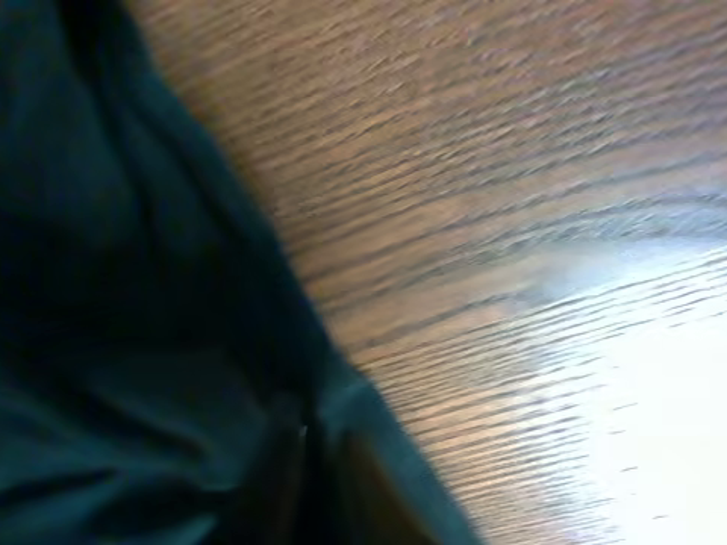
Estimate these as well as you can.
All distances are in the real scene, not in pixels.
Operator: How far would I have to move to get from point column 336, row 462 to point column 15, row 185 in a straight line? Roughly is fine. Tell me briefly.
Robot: Roughly 9 cm in a straight line.
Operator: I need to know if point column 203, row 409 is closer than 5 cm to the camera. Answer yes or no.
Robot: no
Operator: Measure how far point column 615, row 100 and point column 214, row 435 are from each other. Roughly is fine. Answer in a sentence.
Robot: They're about 11 cm apart.
